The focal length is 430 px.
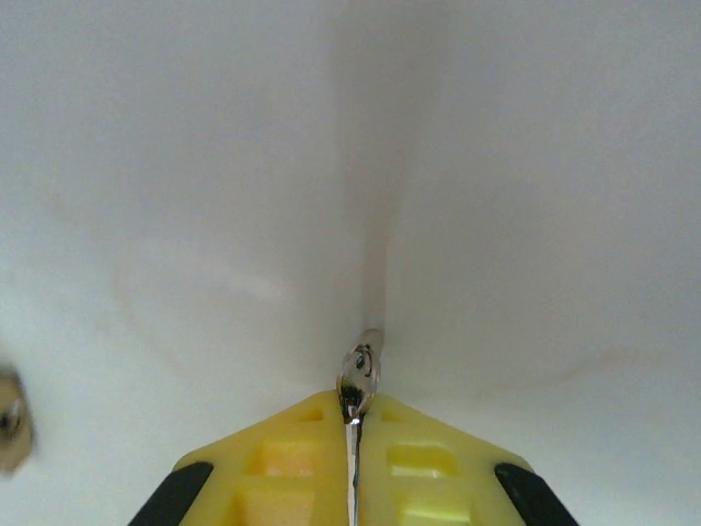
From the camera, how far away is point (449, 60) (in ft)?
0.232

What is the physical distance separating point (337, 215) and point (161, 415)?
0.074 metres

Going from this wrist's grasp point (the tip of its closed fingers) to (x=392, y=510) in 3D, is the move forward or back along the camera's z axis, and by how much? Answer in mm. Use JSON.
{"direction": "back", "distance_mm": 40}

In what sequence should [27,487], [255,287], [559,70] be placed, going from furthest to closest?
[27,487], [255,287], [559,70]

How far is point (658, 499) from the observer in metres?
0.103

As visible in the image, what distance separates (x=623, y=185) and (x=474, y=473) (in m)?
0.055

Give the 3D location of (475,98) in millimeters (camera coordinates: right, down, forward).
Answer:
(22, -28, 73)

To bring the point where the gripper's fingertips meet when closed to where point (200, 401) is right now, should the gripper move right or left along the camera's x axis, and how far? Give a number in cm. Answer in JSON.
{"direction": "left", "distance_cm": 3.9}

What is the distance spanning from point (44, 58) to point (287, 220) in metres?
0.053

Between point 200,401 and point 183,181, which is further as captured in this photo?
point 200,401

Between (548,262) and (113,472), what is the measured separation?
0.130 m

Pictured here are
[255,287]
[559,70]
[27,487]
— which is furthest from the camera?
[27,487]

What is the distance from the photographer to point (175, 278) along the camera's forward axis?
9.5 centimetres

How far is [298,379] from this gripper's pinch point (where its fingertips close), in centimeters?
1.6

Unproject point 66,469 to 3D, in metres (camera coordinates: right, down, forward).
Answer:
(-0.084, 0.061, 0.127)

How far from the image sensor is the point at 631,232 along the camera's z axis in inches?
3.09

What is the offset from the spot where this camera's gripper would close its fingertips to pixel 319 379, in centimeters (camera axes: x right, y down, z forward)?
(-0.8, -0.6, 0.7)

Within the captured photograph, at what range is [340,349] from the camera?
0.097 m

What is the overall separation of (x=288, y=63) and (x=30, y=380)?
0.350 ft

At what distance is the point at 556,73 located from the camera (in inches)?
2.74

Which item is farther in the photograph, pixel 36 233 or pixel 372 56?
pixel 36 233

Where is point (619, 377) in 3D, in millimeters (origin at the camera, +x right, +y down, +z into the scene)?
(58, 24, 91)

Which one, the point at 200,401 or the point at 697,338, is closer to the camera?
the point at 697,338

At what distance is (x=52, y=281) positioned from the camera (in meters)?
0.099

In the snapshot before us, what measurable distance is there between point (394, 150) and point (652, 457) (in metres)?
0.092

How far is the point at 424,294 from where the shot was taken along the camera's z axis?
8.9 centimetres

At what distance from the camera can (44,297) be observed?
0.101 metres
